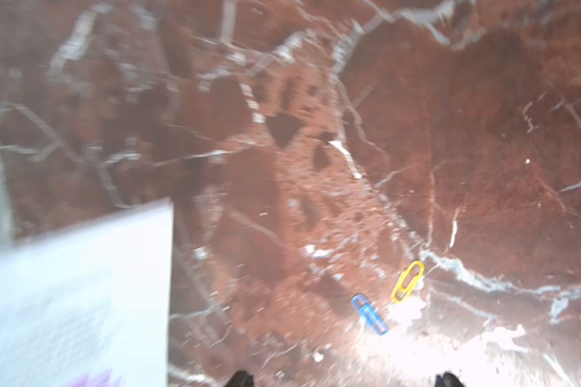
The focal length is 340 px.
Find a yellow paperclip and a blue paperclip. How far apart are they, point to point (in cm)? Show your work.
Yellow paperclip: at (407, 290), depth ≈ 19.7 cm
Blue paperclip: at (360, 301), depth ≈ 21.3 cm
Gap in the image plane ≈ 2.9 cm
Depth gap = 21.3 - 19.7 = 1.6 cm
Distance = √(gap in the image plane² + depth gap²) = √(2.9² + 1.6²) = 3.3 cm
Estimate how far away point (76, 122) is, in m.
0.34
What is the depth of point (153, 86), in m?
0.28
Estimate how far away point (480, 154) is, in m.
0.17
